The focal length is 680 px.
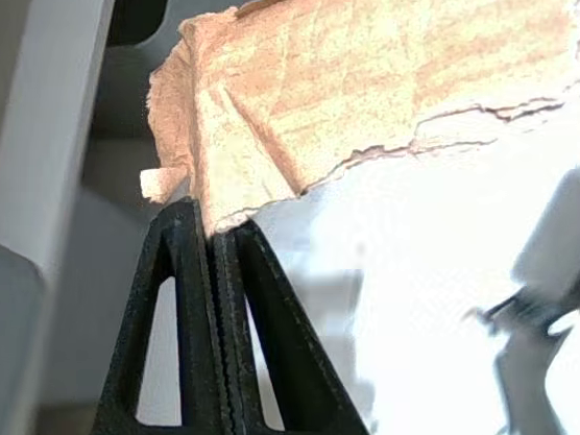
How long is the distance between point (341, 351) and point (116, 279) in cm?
30.2

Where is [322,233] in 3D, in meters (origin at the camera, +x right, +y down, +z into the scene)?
(0.038, 0.021, 0.910)

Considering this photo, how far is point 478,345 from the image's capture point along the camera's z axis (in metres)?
0.838

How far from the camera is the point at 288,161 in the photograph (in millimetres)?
114

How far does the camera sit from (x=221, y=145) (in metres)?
0.115

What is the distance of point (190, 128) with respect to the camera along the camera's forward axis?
0.403 ft

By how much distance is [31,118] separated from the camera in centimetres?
52.3

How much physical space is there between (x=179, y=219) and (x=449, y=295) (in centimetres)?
77.0

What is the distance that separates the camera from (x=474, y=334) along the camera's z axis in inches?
33.17

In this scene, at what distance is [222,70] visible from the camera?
116mm

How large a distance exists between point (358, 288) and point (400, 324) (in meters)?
0.066

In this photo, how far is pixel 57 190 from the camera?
50.3 cm

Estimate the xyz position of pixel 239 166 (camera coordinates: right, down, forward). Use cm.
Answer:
(-0.9, -0.9, 11.5)

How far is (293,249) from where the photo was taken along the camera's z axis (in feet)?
2.985

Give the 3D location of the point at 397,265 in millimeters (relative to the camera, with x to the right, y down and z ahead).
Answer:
(127, 60, 880)
